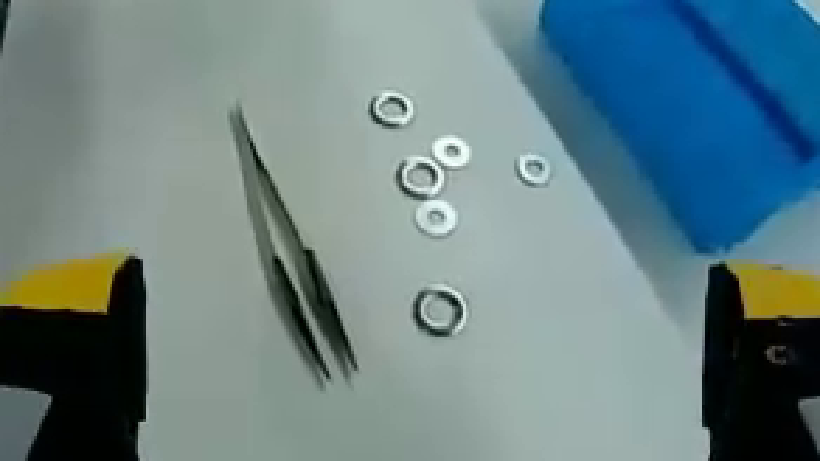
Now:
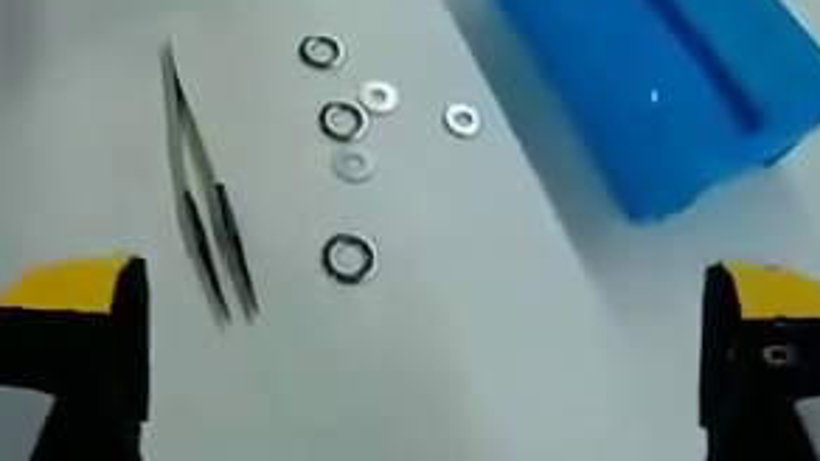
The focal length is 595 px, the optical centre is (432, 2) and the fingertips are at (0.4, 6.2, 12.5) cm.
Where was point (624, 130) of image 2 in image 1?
[687, 167]
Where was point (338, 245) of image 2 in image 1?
[427, 300]
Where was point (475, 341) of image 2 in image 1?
[566, 382]
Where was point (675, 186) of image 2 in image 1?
[739, 218]
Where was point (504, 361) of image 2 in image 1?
[593, 398]
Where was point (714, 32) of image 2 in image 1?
[762, 63]
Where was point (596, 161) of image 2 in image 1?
[663, 200]
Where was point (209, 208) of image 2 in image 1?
[298, 272]
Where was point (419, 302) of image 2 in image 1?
[509, 350]
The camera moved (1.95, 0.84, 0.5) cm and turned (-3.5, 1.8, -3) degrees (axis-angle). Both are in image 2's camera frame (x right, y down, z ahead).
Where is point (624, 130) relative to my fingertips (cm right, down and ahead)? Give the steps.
In image 1: (687, 167)
Lens distortion: too large to triangulate
Depth ≈ 21.8 cm
Right of the camera ≈ 7.4 cm
Down from the camera ≈ 5.0 cm
Offset = (right, down, depth) − fingertips = (7.4, 5.0, 21.8) − (0.4, 6.2, 12.5) = (7.0, -1.2, 9.3) cm
Is that point where the fingertips would close? no
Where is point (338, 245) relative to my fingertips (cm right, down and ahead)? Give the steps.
In image 1: (427, 300)
Lens distortion: too large to triangulate
Depth ≈ 19.1 cm
Right of the camera ≈ -3.2 cm
Down from the camera ≈ 8.4 cm
Offset = (right, down, depth) − fingertips = (-3.2, 8.4, 19.1) − (0.4, 6.2, 12.5) = (-3.6, 2.2, 6.6) cm
Is that point where the fingertips would close? no
